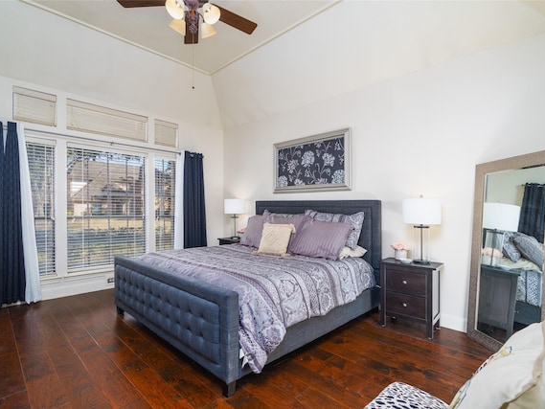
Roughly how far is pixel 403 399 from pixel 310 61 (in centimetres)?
370

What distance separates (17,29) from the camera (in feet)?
10.9

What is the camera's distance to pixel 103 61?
3993 millimetres

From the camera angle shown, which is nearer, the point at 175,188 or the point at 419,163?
the point at 419,163

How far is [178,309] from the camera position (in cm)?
235

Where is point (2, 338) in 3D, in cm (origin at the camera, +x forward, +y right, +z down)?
(276, -253, 126)

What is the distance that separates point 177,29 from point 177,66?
1.80 m

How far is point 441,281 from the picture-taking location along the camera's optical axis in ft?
10.3

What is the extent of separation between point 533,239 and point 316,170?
251 cm

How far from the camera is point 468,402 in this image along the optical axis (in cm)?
82

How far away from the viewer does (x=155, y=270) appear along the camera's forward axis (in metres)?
2.69

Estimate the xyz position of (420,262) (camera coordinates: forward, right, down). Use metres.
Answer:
(3.06, 1.54, 0.61)

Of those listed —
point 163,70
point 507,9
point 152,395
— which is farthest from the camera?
point 163,70

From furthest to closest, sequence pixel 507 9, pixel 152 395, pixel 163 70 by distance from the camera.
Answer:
pixel 163 70, pixel 507 9, pixel 152 395

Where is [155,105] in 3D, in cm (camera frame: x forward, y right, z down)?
(485, -192, -162)

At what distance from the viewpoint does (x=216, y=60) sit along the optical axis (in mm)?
4382

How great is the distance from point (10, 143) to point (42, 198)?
0.77m

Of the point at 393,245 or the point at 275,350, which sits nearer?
the point at 275,350

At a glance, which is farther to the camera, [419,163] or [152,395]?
[419,163]

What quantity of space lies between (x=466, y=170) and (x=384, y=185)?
2.86 ft

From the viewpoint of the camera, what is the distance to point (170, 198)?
5201 millimetres

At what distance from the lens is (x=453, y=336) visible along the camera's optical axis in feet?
9.38

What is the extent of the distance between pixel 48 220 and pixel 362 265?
4.12 m
